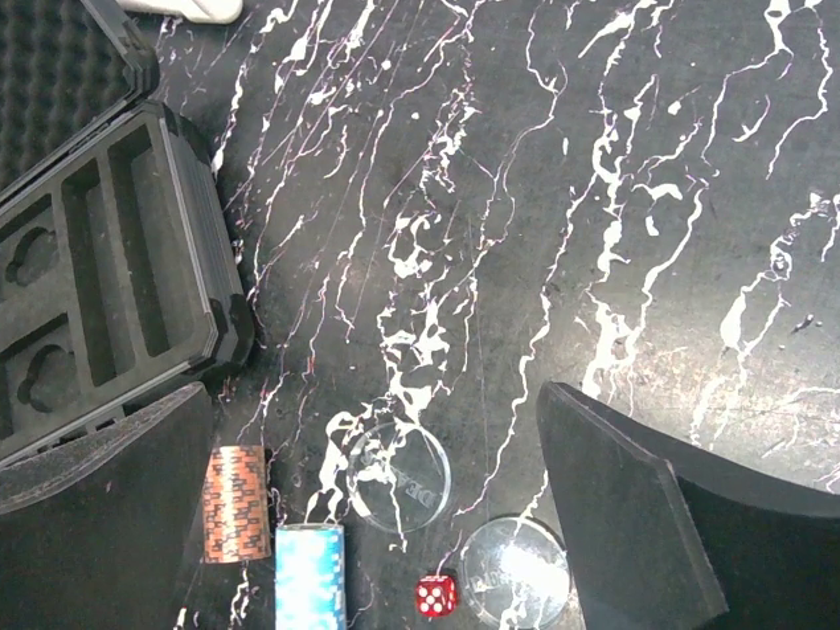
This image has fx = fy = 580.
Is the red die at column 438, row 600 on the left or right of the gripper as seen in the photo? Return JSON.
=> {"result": "right"}
